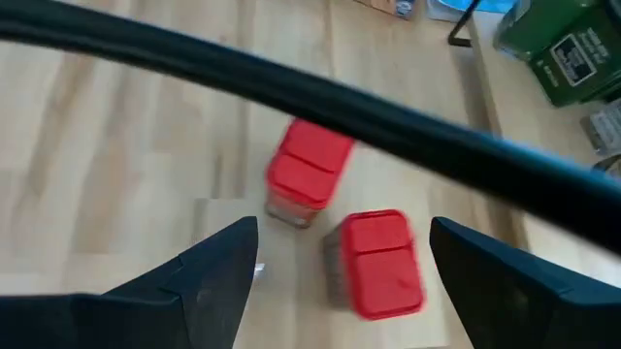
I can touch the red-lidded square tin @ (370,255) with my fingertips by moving 2 centimeters to the right, 6 centimeters down and 7 centimeters forward.
